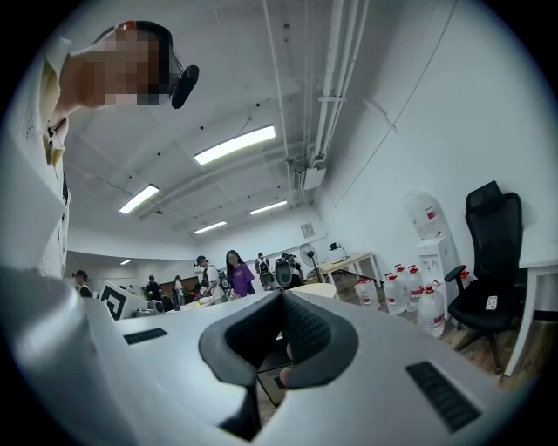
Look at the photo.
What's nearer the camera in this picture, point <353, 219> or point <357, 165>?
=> Point <357, 165>.
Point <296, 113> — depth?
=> 2.34 m.
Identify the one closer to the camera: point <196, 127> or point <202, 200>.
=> Point <196, 127>.
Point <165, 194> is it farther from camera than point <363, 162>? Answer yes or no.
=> Yes.
